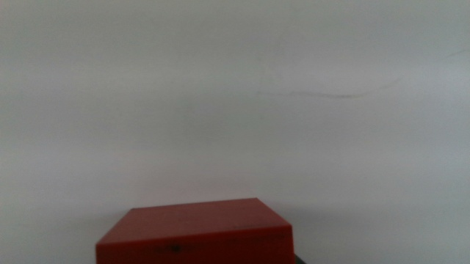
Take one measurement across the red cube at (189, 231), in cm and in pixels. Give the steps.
Actual size: about 5.2 cm
Endpoints: (109, 231), (291, 231)
Size in the image = 291 - 109 = 182 px
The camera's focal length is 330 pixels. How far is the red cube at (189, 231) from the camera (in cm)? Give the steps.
Depth = focal length * actual size / size in the image = 330 * 5.2 / 182 = 9.4 cm
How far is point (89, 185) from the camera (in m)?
0.12
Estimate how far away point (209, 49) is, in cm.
11.9
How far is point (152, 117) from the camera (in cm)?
12.2
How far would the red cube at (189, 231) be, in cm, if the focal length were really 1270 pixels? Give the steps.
Depth = focal length * actual size / size in the image = 1270 * 5.2 / 182 = 36.3 cm
